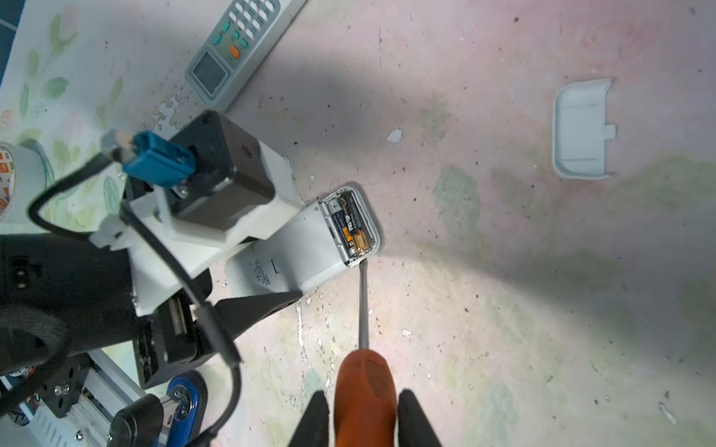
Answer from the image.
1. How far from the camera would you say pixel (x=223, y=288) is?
Around 0.265 metres
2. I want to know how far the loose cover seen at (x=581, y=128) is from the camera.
Around 0.186 metres
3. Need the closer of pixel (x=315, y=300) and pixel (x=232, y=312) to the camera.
Pixel (x=232, y=312)
